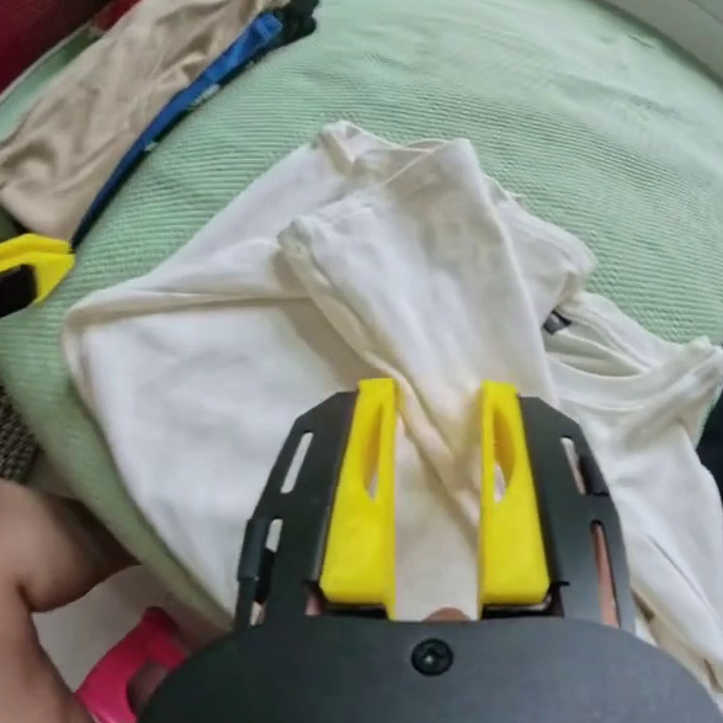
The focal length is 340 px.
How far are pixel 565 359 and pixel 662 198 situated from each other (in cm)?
24.8

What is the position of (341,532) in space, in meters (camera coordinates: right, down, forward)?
(-0.006, 0.037, 0.071)

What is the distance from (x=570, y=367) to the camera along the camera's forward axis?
17.9cm

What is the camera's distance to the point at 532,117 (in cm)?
27.1

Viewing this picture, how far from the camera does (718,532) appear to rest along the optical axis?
4.20 inches

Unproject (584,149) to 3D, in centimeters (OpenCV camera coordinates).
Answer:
(20.3, -21.8, 25.7)

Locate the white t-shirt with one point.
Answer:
(343, 327)

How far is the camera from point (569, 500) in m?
0.065

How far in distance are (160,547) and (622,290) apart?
351 mm

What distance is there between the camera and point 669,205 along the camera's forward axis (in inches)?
9.29

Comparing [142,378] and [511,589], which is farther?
[142,378]

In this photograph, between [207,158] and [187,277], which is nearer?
[187,277]

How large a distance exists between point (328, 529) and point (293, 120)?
12.89 inches

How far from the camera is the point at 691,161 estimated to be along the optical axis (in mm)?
270

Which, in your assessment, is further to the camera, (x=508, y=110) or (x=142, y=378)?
(x=508, y=110)

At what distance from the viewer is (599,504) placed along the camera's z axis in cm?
6.2

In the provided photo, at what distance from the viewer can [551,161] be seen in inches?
9.84

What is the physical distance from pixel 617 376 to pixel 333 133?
27.3cm
